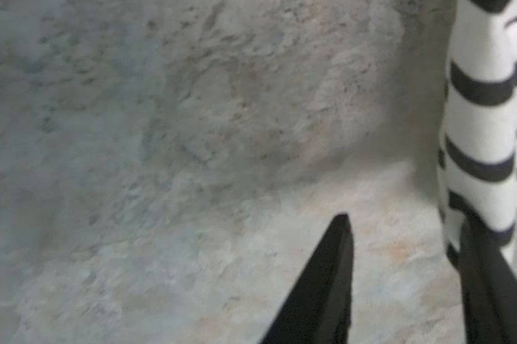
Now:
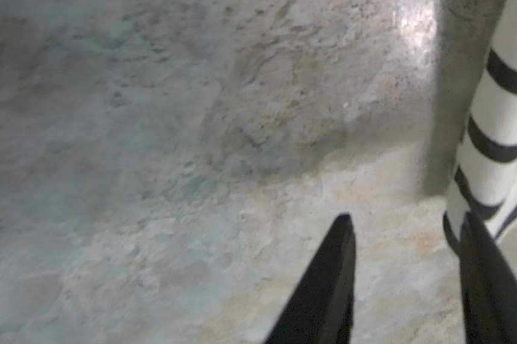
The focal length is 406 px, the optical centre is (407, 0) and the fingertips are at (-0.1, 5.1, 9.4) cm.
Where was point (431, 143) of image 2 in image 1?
[393, 148]
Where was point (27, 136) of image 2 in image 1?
out of view
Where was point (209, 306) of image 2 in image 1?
[178, 329]
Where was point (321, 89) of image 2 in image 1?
[264, 100]
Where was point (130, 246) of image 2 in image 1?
[84, 273]
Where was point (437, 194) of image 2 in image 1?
[406, 200]
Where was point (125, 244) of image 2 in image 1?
[79, 271]
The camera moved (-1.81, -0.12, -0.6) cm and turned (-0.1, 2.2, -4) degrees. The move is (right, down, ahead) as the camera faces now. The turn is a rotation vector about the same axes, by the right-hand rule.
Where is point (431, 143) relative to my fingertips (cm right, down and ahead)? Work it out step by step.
Same point in image 1: (393, 148)
Lens distortion: small
Corrected for the turn = (393, 148) rotated by (0.1, -2.2, 4) degrees = (367, 146)
Disparity in x = 367 - 431 = -64 px
Pixels from centre = 367 - 407 = -40 px
Depth = (focal length * move right - pixels from centre * move ahead) / disparity = (406 * (-1.81) - (-40) * (-0.6)) / (-64) = (-734.86 - 24) / (-64) = -758.86 / (-64) = 11.9 cm
Right of the camera ≈ 0.7 cm
Down from the camera ≈ 3.9 cm
Offset = (right, down, depth) - fingertips = (0.7, 3.9, 11.9) - (-0.1, 5.1, 9.4) = (0.8, -1.2, 2.5) cm
Is that point where the fingertips would close? no
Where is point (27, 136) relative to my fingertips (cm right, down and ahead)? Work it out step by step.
Same point in image 1: out of view, so can't triangulate
Depth ≈ 9.0 cm
Right of the camera ≈ -8.4 cm
Down from the camera ≈ 2.8 cm
Offset = (right, down, depth) - fingertips = (-8.4, 2.8, 9.0) - (-0.1, 5.1, 9.4) = (-8.3, -2.3, -0.4) cm
Is that point where the fingertips would close? no
